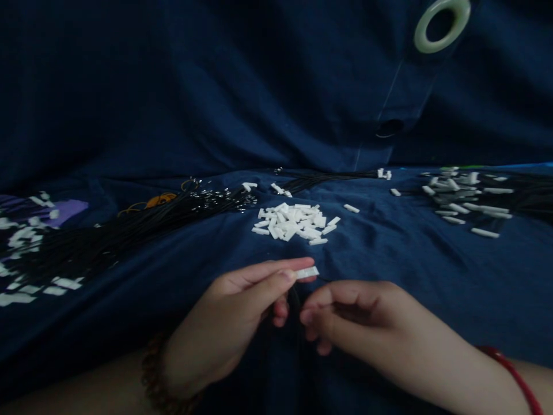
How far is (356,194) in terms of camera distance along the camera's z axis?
39.9 centimetres

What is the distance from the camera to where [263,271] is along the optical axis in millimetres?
161

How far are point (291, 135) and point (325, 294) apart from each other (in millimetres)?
388

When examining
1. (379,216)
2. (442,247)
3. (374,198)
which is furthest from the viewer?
(374,198)

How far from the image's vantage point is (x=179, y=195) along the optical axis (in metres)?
0.345

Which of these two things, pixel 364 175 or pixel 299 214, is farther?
pixel 364 175

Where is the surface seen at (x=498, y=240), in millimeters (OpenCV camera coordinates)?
(344, 68, 285)

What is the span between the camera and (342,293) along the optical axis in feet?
0.472

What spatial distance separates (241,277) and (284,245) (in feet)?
0.438

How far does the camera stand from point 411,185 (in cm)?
41.9

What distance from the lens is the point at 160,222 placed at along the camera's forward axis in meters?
0.306

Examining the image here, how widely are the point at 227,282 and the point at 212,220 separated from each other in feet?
0.656

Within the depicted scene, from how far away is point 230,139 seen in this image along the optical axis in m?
0.390

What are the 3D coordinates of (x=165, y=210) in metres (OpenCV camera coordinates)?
(-0.197, 0.007, 0.322)

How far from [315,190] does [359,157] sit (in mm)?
156

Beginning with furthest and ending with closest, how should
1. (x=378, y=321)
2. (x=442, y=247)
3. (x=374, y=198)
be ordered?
(x=374, y=198) > (x=442, y=247) > (x=378, y=321)

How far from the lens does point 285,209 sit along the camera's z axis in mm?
338

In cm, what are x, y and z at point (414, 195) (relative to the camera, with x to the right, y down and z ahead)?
(29.6, -3.3, 39.3)

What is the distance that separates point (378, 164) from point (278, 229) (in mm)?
344

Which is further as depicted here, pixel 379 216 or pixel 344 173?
pixel 344 173

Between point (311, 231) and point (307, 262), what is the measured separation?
0.470 feet

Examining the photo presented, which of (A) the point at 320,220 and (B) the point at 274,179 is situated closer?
(A) the point at 320,220

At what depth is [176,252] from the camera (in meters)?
0.269
